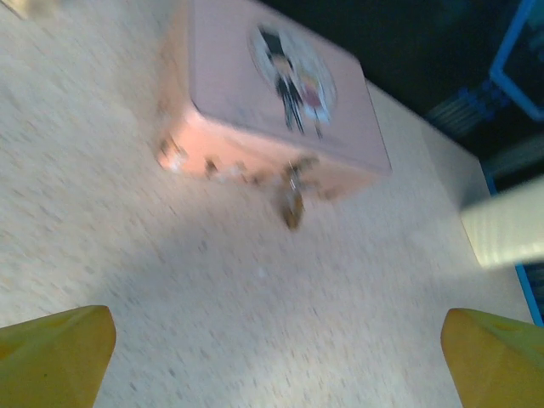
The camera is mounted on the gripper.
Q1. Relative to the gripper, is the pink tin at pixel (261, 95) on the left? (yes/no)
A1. Yes

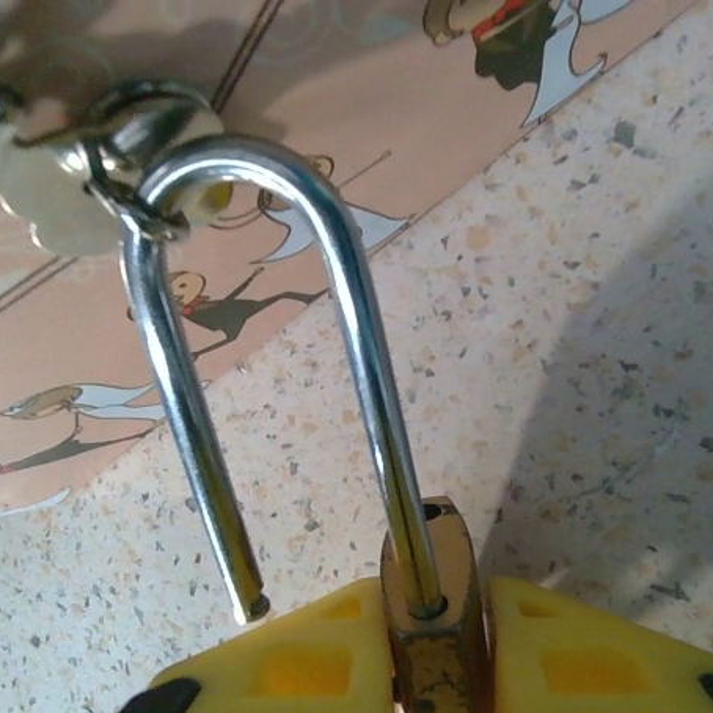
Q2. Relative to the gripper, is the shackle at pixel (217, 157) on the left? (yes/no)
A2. Yes

